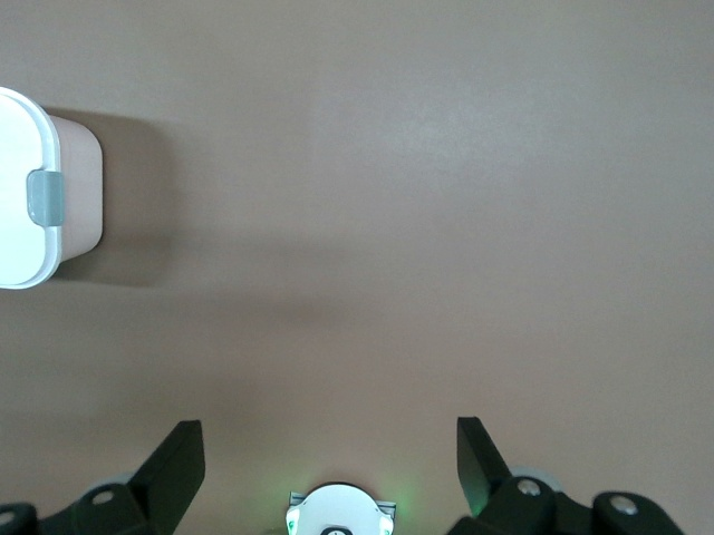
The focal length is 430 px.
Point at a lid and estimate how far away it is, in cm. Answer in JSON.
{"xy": [30, 177], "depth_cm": 49.6}
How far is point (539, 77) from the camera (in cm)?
59.9
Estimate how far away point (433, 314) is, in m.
0.68
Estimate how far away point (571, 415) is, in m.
0.71
